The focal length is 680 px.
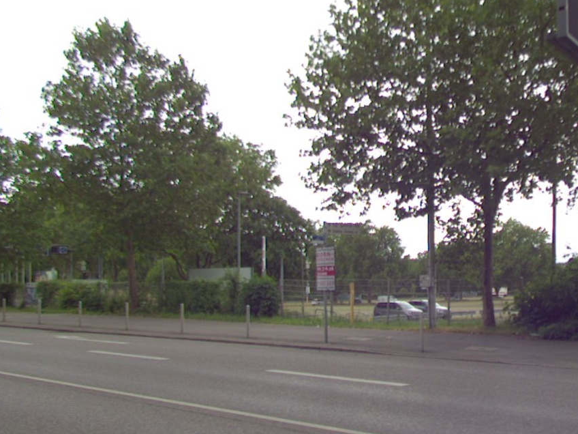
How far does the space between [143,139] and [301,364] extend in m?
20.6

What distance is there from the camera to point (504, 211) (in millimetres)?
19909

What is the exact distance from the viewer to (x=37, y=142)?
30.4 m

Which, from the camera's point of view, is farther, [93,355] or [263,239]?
[263,239]

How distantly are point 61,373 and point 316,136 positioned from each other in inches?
341

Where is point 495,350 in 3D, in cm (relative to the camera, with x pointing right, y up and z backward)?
(474, -297, -1497)

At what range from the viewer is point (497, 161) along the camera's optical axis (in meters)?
14.3

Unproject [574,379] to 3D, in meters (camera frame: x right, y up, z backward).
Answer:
(4.61, -2.54, -10.30)

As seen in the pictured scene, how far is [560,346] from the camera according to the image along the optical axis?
588 inches

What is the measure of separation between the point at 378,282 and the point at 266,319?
502 centimetres

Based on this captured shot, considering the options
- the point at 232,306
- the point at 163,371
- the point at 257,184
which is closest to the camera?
the point at 163,371

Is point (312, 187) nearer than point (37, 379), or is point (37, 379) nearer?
point (37, 379)

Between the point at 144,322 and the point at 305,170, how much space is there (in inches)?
485

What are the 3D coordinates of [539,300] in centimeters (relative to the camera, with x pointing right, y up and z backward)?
(710, -228, -1839)

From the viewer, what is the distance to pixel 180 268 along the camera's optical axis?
58.5m

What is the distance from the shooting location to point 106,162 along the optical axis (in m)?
30.9

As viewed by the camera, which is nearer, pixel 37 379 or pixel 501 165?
pixel 37 379

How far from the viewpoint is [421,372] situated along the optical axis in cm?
1147

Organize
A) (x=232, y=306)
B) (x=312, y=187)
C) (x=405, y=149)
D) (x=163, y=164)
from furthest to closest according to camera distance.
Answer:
(x=163, y=164) > (x=232, y=306) > (x=312, y=187) > (x=405, y=149)

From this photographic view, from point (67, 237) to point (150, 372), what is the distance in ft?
207

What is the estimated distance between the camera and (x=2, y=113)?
135 feet

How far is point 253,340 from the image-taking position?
1919 cm

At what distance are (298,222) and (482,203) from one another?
34230 millimetres
